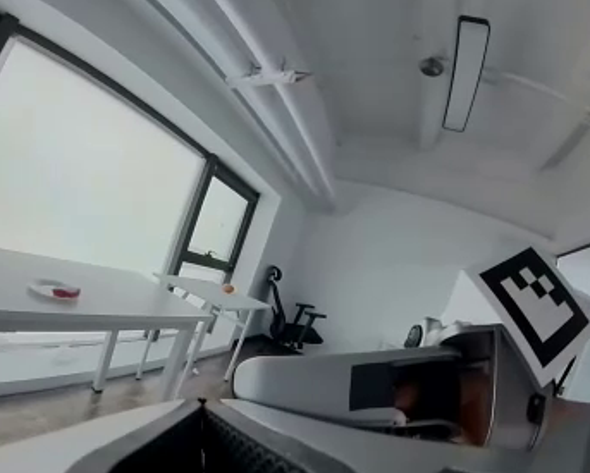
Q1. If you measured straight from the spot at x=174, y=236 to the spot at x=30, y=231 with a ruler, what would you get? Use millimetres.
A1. Straight-line distance, the spot at x=174, y=236 to the spot at x=30, y=231: 1001 millimetres.

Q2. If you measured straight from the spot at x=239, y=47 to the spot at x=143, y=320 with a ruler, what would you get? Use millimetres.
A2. Straight-line distance, the spot at x=239, y=47 to the spot at x=143, y=320: 1520 millimetres.

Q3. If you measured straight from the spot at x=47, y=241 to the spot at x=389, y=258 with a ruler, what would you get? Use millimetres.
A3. Straight-line distance, the spot at x=47, y=241 to the spot at x=389, y=258: 3176 millimetres.

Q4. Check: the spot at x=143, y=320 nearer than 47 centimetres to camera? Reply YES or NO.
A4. NO

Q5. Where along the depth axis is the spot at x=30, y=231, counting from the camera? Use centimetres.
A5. From where the picture was taken, the spot at x=30, y=231 is about 77.1 centimetres away.

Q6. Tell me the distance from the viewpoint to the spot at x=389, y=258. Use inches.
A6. The spot at x=389, y=258 lies at roughly 122.0 inches from the camera.

